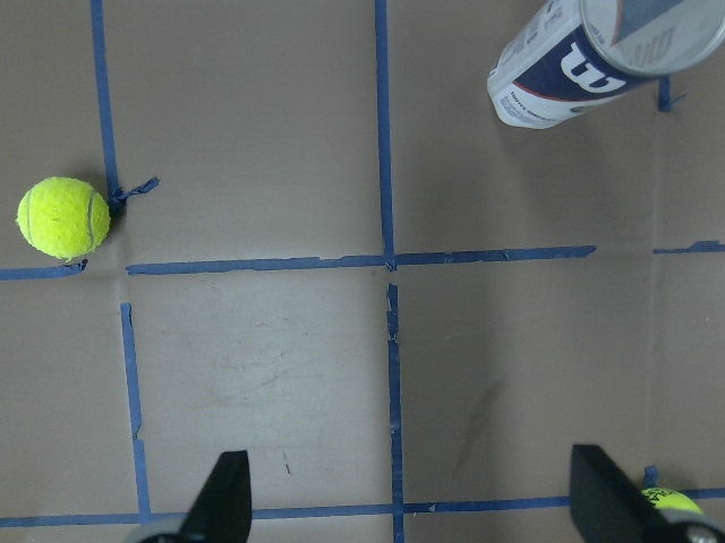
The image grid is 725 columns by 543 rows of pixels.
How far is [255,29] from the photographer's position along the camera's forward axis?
0.443 meters

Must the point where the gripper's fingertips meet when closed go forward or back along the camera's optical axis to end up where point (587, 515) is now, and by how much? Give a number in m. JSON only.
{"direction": "back", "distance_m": 0.026}

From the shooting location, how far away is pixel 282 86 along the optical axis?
0.449 meters

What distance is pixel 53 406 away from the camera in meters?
0.486

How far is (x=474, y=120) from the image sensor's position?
1.492ft

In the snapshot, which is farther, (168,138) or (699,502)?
(699,502)

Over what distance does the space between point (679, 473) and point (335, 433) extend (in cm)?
33.0

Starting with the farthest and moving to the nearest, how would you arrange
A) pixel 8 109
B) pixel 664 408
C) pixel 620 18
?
1. pixel 664 408
2. pixel 8 109
3. pixel 620 18

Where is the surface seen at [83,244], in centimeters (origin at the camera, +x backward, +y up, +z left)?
(-42.2, 2.1, 22.9)

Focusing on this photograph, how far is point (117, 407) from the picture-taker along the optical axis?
0.486 metres

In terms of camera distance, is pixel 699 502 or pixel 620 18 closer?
pixel 620 18

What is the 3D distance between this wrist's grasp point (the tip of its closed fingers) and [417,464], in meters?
0.360

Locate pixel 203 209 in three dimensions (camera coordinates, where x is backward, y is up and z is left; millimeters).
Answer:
(-463, 54, 145)

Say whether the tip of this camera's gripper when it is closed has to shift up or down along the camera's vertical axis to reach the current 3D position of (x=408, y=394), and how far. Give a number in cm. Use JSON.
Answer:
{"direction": "down", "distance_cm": 5.7}

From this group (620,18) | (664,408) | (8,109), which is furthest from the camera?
(664,408)

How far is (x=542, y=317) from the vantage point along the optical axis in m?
0.478

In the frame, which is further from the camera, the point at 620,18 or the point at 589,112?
the point at 589,112

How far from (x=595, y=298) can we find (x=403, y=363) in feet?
0.603

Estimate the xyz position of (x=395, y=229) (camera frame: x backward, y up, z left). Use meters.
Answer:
(-0.467, 0.037, -0.025)

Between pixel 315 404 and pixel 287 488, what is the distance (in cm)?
8.8

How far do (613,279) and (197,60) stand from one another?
1.356ft

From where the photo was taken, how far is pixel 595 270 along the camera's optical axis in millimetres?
473

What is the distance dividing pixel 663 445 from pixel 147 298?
0.499 metres

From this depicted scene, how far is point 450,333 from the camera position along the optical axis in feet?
1.572

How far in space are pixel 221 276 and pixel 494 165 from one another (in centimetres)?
26.2

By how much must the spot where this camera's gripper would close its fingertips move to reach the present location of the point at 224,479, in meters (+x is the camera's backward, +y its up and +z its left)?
(0.032, 0.007, 0.047)

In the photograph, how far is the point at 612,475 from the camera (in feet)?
0.410
